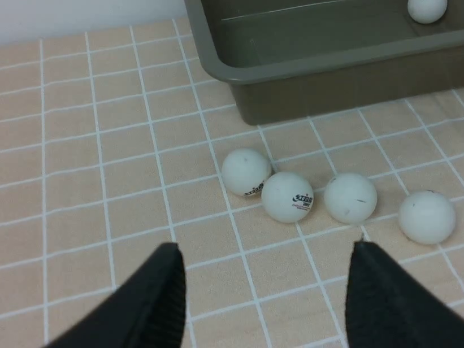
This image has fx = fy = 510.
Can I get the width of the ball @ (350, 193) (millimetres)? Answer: 39 mm
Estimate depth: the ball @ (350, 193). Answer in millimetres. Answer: 374 mm
